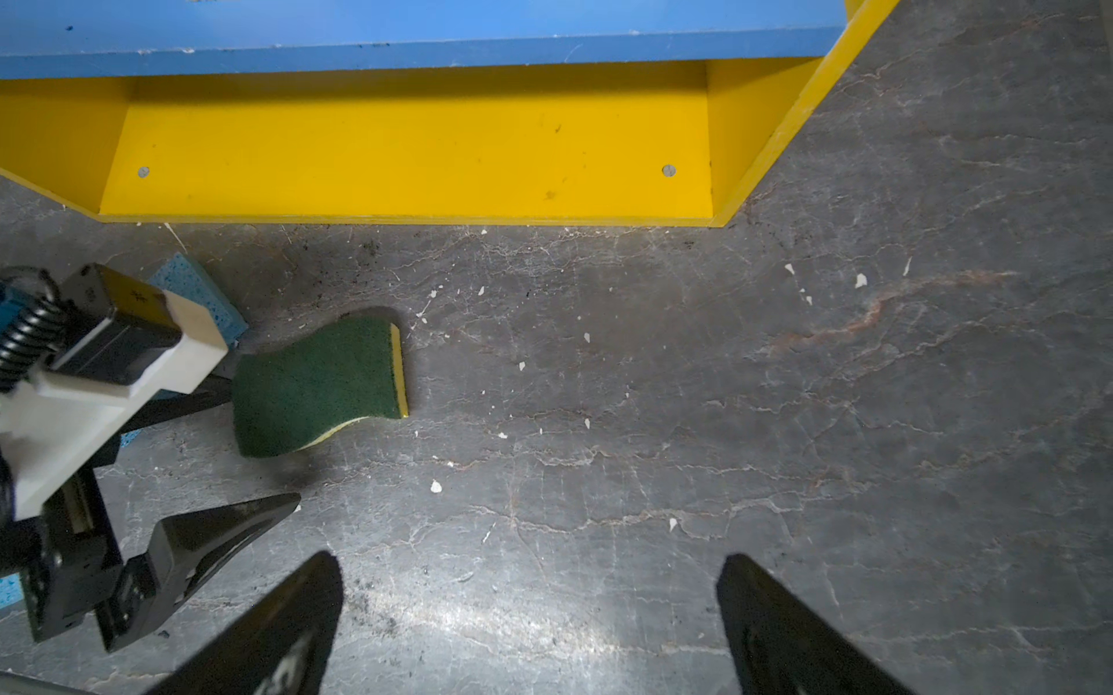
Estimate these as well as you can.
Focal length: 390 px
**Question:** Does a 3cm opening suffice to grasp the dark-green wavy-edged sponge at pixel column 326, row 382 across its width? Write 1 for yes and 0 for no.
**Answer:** 0

